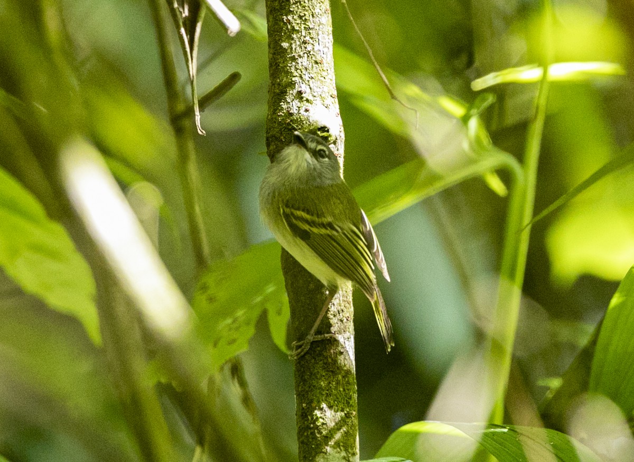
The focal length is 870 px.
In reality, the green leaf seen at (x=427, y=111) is 2.4 cm wide.
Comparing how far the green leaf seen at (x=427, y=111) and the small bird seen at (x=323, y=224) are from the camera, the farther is the green leaf.
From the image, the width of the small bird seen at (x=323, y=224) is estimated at 3.6 cm.
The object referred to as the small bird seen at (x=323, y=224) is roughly 9.4 cm long.
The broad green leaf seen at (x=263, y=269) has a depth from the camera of 36.2 cm.
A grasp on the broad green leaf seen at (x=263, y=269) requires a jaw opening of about 4.3 cm.
